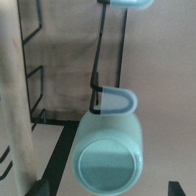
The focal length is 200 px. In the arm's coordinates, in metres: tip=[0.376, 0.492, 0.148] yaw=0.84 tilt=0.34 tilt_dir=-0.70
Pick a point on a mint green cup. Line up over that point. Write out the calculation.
Mint green cup: pixel (108, 155)
Spot straight below the gripper: (111, 170)
Offset right in the image ≈ -0.002 m
Offset up in the image ≈ 0.014 m
Image right, in the arm's axes = (cos(yaw), sin(yaw)) = (cos(0.84), sin(0.84)) = (0.667, 0.745)
Image up, in the arm's axes = (-sin(yaw), cos(yaw)) = (-0.745, 0.667)
Move = offset right * image right + offset up * image up = -0.002 * (0.667, 0.745) + 0.014 * (-0.745, 0.667) = (-0.012, 0.008) m
New position = tip + move = (0.376, 0.492) + (-0.012, 0.008) = (0.364, 0.500) m
Distance to move = sqrt((-0.012)^2 + 0.008^2) = 0.014 m
Lined up before moving (within 0.02 m)? 0.014 < 0.02, so yes
